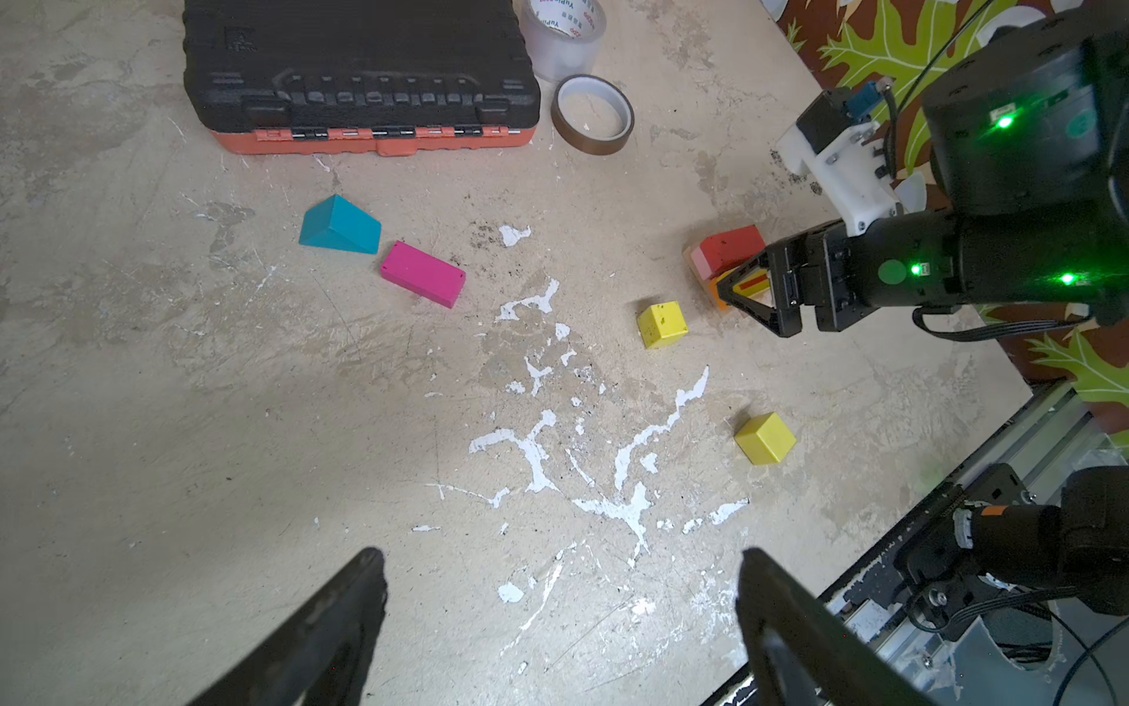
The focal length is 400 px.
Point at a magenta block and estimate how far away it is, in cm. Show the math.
Pixel: (425, 275)
Edges: (387, 257), (460, 291)
Span in pixels = √((460 − 387)² + (291 − 257)²) = 81 px
Physical span ≈ 6.2 cm
Depth = focal length × physical span / span in pixels = 400 × 6.2 / 81 = 30.6 cm
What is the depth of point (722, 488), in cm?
34.2
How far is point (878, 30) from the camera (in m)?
0.573
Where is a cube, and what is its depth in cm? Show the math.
Pixel: (766, 439)
Edges: (746, 455), (786, 425)
Span in pixels = √((786 − 746)² + (455 − 425)²) = 50 px
Physical span ≈ 4.2 cm
Depth = focal length × physical span / span in pixels = 400 × 4.2 / 50 = 33.6 cm
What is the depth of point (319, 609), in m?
0.073
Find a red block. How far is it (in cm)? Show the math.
Pixel: (723, 251)
Edges: (694, 266), (758, 232)
Span in pixels = √((758 − 694)² + (266 − 232)²) = 72 px
Physical span ≈ 6.9 cm
Depth = focal length × physical span / span in pixels = 400 × 6.9 / 72 = 38.3 cm
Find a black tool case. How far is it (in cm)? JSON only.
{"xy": [307, 77], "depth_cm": 30.0}
